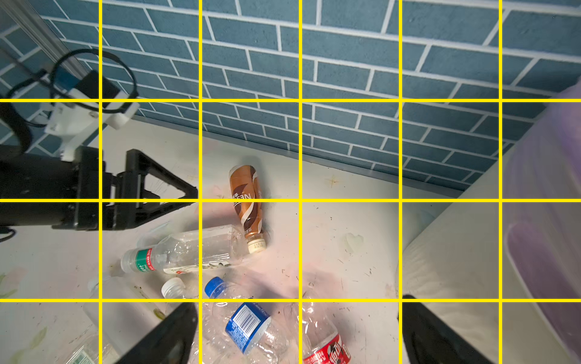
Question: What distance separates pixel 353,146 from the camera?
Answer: 469 millimeters

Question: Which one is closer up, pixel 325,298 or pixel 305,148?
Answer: Pixel 325,298

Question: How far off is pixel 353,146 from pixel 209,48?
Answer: 342 millimeters

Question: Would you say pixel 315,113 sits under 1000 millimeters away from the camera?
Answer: Yes

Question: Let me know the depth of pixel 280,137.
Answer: 518 millimeters

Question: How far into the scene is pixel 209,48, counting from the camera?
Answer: 380 millimeters

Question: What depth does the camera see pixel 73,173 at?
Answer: 174 millimeters

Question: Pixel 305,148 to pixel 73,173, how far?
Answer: 424 millimeters

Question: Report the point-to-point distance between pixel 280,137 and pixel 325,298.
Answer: 353 millimeters

